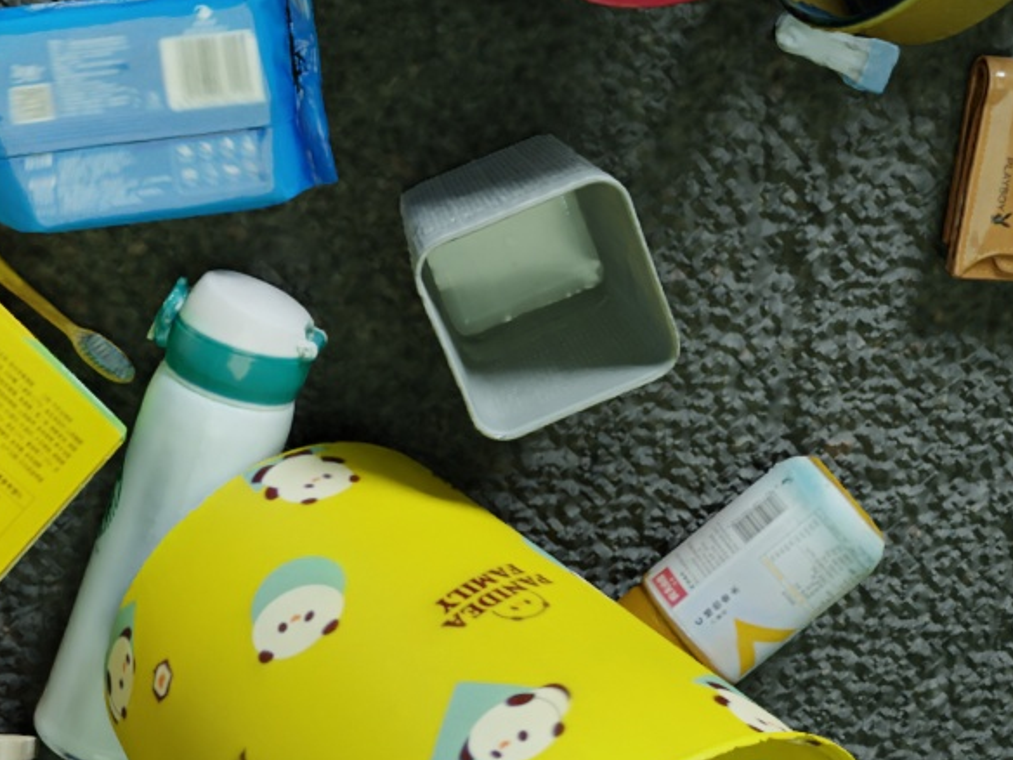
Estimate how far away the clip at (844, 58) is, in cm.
72.4
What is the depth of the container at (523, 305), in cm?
67.7
